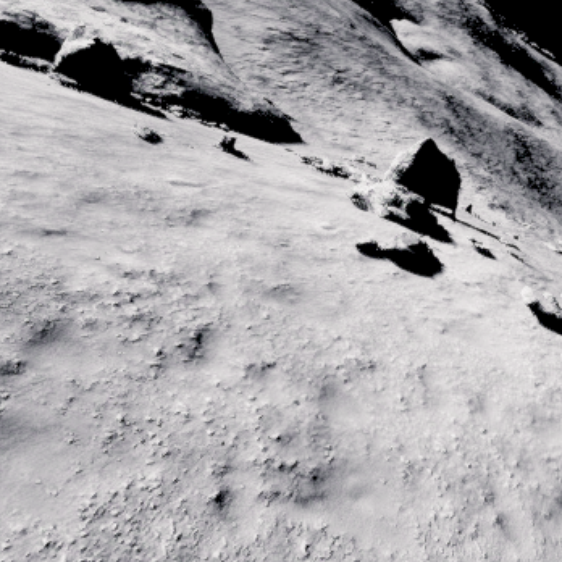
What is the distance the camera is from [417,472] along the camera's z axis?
24.8 ft

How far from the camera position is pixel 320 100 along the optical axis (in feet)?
163

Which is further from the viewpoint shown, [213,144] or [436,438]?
[213,144]

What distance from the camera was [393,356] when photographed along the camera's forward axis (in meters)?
9.62

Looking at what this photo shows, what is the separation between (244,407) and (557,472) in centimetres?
543

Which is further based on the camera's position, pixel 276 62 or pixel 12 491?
pixel 276 62

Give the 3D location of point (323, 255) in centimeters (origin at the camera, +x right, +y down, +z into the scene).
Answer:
(104, -59, 1215)

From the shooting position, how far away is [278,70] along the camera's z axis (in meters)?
52.2

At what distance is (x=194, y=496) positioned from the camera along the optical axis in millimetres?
5888

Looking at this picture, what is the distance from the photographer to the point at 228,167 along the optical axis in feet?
50.4

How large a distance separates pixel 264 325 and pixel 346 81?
56422 millimetres

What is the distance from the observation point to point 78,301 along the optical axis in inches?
298

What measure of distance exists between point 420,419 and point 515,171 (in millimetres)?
73710

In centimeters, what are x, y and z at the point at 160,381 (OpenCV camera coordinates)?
(-160, 136, 703)

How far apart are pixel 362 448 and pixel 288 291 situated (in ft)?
11.9

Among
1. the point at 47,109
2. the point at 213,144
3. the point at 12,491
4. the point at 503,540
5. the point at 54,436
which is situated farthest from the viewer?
the point at 213,144

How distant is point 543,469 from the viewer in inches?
328

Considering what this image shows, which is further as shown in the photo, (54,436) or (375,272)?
(375,272)

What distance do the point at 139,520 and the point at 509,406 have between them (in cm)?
695

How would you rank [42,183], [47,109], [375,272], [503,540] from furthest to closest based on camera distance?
[47,109] → [375,272] → [42,183] → [503,540]

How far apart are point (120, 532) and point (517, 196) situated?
59.1 m

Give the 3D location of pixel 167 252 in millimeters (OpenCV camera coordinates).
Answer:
(-2083, -526, 9696)

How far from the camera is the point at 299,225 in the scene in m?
13.1
